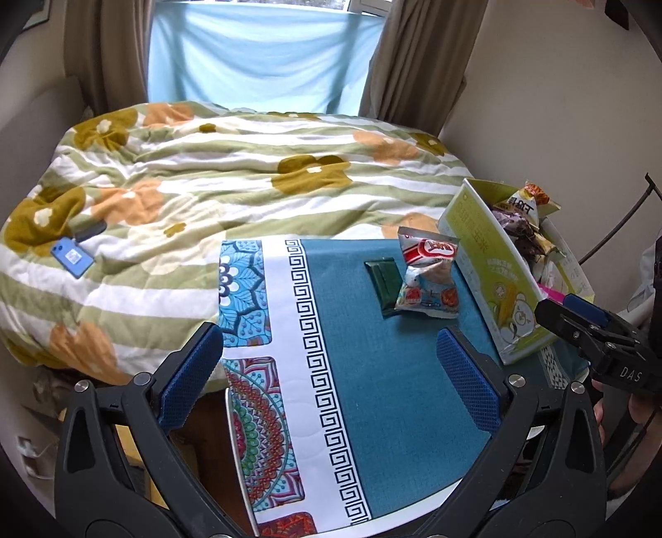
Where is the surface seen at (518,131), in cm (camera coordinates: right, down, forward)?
(88.1, -57.4, 85.3)

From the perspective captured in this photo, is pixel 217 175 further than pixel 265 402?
Yes

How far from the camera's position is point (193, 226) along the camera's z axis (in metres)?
0.62

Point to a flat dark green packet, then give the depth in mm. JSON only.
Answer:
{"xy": [383, 282], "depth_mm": 391}

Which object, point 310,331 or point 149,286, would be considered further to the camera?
point 149,286

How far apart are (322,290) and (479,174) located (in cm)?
122.3

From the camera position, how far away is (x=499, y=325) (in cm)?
34.3

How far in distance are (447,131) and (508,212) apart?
1.20 meters

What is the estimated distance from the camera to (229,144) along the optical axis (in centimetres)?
82.4

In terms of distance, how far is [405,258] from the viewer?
0.37 m

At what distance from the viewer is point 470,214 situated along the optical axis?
1.310ft

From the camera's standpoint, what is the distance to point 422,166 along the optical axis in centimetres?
105.4

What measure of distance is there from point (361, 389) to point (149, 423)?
28.9cm

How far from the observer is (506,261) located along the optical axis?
0.33 meters

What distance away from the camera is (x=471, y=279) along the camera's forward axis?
41.0 centimetres

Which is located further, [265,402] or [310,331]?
[310,331]

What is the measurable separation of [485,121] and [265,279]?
4.430 feet

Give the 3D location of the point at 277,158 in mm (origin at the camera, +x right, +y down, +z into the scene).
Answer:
(-191, -340, 857)

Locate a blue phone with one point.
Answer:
[71, 257]
